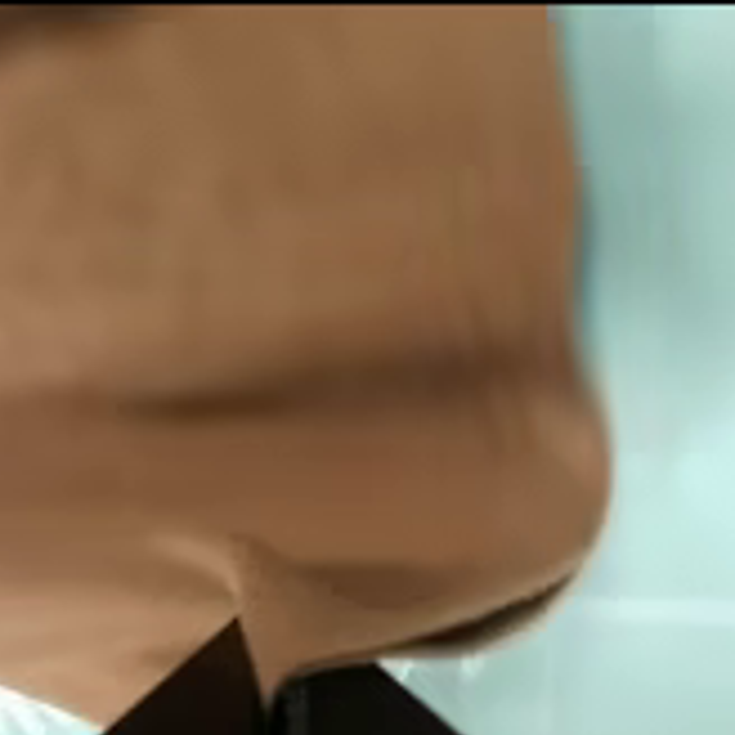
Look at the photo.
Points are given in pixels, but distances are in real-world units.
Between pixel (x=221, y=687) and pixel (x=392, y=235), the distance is 8.8 centimeters.
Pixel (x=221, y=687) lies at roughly 14.7 centimeters from the camera.
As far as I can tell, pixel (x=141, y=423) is 22.0 centimeters from the camera.
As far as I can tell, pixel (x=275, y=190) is 19.6 centimeters from the camera.
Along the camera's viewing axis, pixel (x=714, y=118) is 15.8 centimeters out.
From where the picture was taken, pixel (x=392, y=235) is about 19.2 centimeters away.
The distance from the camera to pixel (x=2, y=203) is 21.2 centimeters.
